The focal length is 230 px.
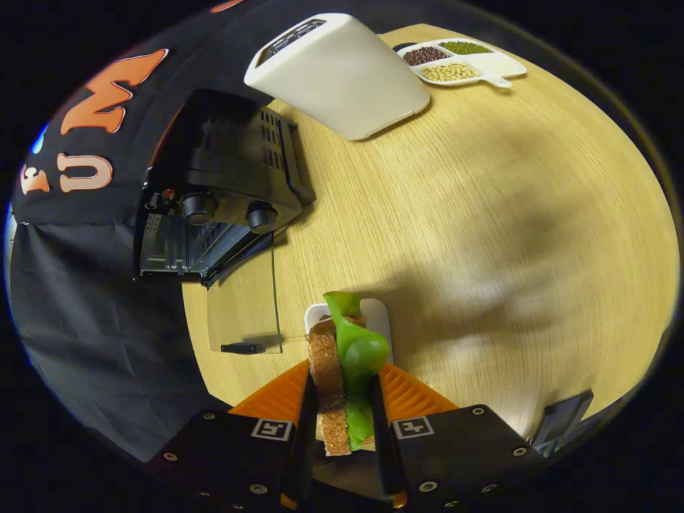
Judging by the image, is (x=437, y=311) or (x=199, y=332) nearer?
(x=437, y=311)

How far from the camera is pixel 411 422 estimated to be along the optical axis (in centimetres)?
6.0

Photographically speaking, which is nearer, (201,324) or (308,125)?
(308,125)

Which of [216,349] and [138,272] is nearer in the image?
[138,272]

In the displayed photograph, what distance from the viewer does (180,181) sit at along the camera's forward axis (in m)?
0.17

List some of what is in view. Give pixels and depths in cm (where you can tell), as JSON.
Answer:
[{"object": "black handle", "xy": [241, 348], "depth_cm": 29.8}, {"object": "black toaster oven", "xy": [219, 185], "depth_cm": 19.9}, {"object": "small white plate", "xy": [377, 313], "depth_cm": 21.7}, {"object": "white pop-up toaster", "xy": [340, 72]}, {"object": "wooden table", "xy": [482, 214], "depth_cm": 17.9}]

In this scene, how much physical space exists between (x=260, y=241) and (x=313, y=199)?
4.18 inches

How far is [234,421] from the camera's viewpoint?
0.06 m

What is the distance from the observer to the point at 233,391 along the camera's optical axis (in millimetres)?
441

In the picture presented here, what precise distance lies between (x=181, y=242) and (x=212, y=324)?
0.23m

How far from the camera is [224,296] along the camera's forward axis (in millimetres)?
423

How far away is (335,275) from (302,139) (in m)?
0.26

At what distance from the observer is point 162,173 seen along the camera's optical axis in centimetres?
15.9

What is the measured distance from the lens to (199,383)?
31.91 inches

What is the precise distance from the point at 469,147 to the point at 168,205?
0.30 meters

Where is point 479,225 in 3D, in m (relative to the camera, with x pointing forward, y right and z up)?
(0.180, 0.122, 0.033)

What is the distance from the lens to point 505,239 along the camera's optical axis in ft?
0.54

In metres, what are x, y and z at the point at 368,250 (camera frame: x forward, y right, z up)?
(0.242, 0.027, 0.007)
